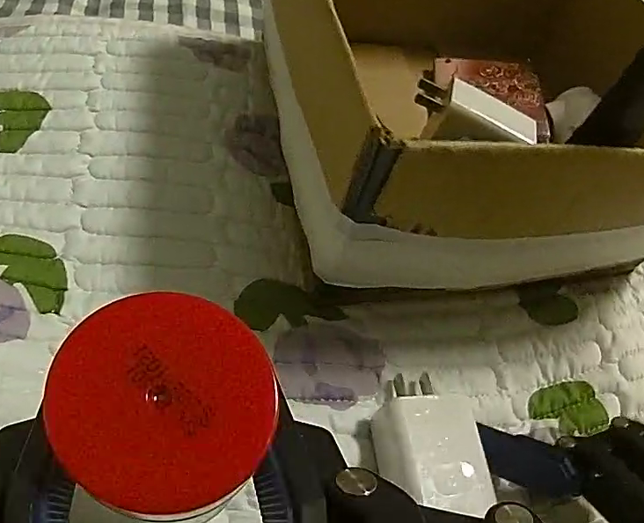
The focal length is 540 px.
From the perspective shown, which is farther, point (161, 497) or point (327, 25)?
point (327, 25)

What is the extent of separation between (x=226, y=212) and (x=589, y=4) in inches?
10.94

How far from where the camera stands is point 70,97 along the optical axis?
243 mm

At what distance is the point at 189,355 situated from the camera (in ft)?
0.277

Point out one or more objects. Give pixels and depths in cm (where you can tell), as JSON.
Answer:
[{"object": "black box", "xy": [640, 91]}, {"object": "red cap", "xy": [161, 403], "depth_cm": 8.0}, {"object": "cardboard box", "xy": [561, 179], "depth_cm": 17.2}]

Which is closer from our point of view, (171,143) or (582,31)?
(171,143)

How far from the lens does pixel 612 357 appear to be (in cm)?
25.0

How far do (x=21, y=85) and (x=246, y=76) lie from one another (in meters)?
0.124

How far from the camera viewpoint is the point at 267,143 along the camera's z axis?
0.268 m

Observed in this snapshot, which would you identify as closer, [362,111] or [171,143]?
[362,111]

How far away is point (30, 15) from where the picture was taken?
0.270 meters

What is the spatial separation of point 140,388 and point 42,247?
146 millimetres

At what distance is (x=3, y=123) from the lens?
0.729 ft

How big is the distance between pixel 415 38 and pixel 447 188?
0.215 meters

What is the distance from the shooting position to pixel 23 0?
279mm

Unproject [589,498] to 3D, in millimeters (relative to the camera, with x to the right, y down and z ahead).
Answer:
(107, 85, 172)

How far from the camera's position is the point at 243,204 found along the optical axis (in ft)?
0.799

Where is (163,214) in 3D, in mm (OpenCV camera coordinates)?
(-68, -20, 227)
